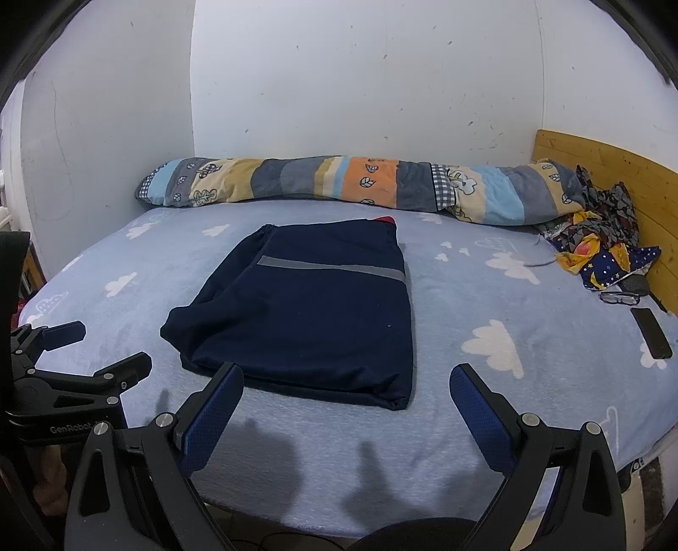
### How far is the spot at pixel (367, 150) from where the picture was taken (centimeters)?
About 115.3 centimeters.

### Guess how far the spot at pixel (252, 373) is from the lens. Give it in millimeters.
Approximately 242 millimeters.

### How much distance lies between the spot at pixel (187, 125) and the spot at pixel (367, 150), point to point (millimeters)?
That's roughly 1033 millimeters.

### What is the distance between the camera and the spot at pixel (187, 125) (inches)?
The spot at pixel (187, 125) sits about 41.8 inches away.

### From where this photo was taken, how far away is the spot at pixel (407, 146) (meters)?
Approximately 1.119 meters.

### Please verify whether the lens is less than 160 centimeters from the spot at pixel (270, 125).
Yes.

